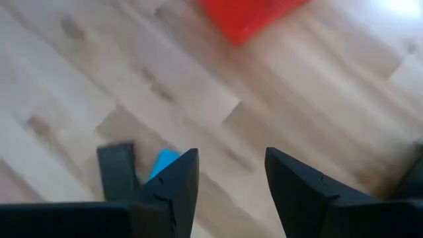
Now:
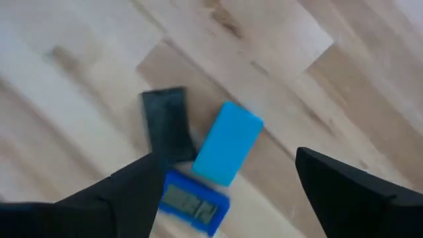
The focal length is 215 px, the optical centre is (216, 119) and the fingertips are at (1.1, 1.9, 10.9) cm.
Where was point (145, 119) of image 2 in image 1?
[99, 169]
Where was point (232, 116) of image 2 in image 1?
[168, 159]
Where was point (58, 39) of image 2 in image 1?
[33, 107]
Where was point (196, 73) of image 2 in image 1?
[142, 129]
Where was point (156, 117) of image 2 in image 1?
[109, 166]
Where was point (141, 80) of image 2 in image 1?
[98, 137]
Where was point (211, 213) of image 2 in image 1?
out of view
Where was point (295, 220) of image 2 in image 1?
out of view
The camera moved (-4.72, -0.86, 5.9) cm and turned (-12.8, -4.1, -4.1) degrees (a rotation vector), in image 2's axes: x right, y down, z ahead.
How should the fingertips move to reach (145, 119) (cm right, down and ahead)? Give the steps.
Same point in image 1: (99, 169)
Lens distortion: small
With the camera's turn undone = (99, 169) rotated by (12.8, 4.1, 4.1) degrees = (119, 112)
Shift in x = 119 - 145 = -26 px
Pixels from centre = 119 - 216 = -97 px
Depth = (focal length * move right - pixels from centre * move ahead) / shift = (215 * (-4.72) - (-97) * 5.9) / (-26) = (-1014.8 - (-572.3)) / (-26) = -442.5 / (-26) = 17.0 cm
Right of the camera = (x - centre x) * depth / focal length = (145 - 216) * 17.0 / 215 = -5.6 cm
Down from the camera = (y - centre y) * depth / focal length = (119 - 119) * 17.0 / 215 = 0.0 cm
Offset = (right, down, depth) - fingertips = (-5.6, 0.0, 17.0) - (1.1, 1.9, 10.9) = (-6.7, -1.9, 6.1) cm
Between the fingers? no
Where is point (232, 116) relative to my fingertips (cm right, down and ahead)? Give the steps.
Same point in image 1: (168, 159)
Lens distortion: small
With the camera's turn undone = (168, 159) rotated by (12.8, 4.1, 4.1) degrees = (184, 107)
Shift in x = 184 - 232 = -48 px
Pixels from centre = 184 - 216 = -32 px
Depth = (focal length * move right - pixels from centre * move ahead) / shift = (215 * (-4.72) - (-32) * 5.9) / (-48) = (-1014.8 - (-188.8)) / (-48) = -826 / (-48) = 17.2 cm
Right of the camera = (x - centre x) * depth / focal length = (232 - 216) * 17.2 / 215 = 1.3 cm
Down from the camera = (y - centre y) * depth / focal length = (116 - 119) * 17.2 / 215 = -0.2 cm
Offset = (right, down, depth) - fingertips = (1.3, -0.2, 17.2) - (1.1, 1.9, 10.9) = (0.2, -2.1, 6.3) cm
Between the fingers? no
